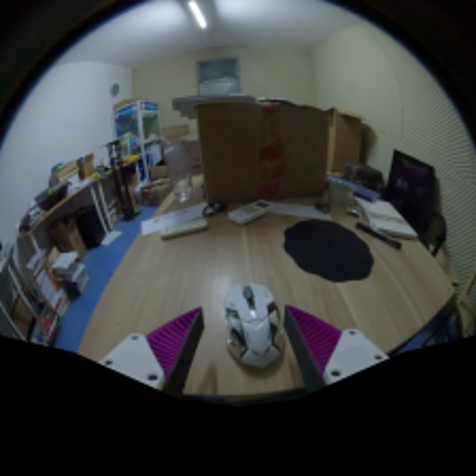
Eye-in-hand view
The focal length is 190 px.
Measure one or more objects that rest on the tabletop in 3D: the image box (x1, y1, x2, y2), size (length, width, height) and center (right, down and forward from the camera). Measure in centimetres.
white computer mouse: [223, 283, 285, 368]; [11.4, 6.6, 4.0]; [1.8, 10.6, 21.2] cm

